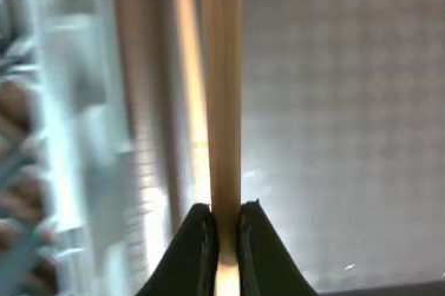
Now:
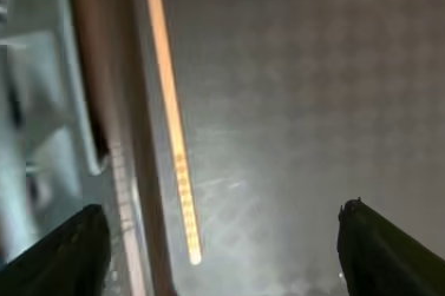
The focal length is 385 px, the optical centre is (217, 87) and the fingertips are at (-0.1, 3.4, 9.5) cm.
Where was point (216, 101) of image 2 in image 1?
[238, 93]
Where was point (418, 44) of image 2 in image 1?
[428, 45]
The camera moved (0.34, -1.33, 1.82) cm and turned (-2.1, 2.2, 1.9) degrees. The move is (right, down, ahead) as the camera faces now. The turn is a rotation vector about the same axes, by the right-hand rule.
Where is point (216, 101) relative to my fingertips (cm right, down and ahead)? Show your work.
Same point in image 1: (238, 93)
Lens distortion: small
Corrected for the turn = (238, 93) rotated by (2.1, -2.2, -1.9) degrees = (223, 78)
Disparity in y = 78 - 101 = -23 px
Pixels from centre = 78 - 87 = -9 px
Depth = (focal length * move down - pixels from centre * move ahead) / disparity = (385 * (-1.33) - (-9) * 1.82) / (-23) = (-512.05 - (-16.38)) / (-23) = -495.67 / (-23) = 21.6 cm
Right of the camera = (x - centre x) * depth / focal length = (216 - 217) * 21.6 / 385 = -0.1 cm
Down from the camera = (y - centre y) * depth / focal length = (101 - 87) * 21.6 / 385 = 0.8 cm
Offset = (right, down, depth) - fingertips = (-0.1, 0.8, 21.6) - (-0.1, 3.4, 9.5) = (0.0, -2.6, 12.1) cm
Between the fingers? no
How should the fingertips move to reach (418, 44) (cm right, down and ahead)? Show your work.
Same point in image 1: (428, 45)
Lens distortion: small
Corrected for the turn = (428, 45) rotated by (2.1, -2.2, -1.9) degrees = (408, 25)
Disparity in y = 25 - 44 = -19 px
Pixels from centre = 25 - 87 = -62 px
Depth = (focal length * move down - pixels from centre * move ahead) / disparity = (385 * (-1.33) - (-62) * 1.82) / (-19) = (-512.05 - (-112.84)) / (-19) = -399.21 / (-19) = 21.0 cm
Right of the camera = (x - centre x) * depth / focal length = (418 - 217) * 21.0 / 385 = 11.0 cm
Down from the camera = (y - centre y) * depth / focal length = (44 - 87) * 21.0 / 385 = -2.3 cm
Offset = (right, down, depth) - fingertips = (11.0, -2.3, 21.0) - (-0.1, 3.4, 9.5) = (11.1, -5.7, 11.5) cm
Between the fingers? no
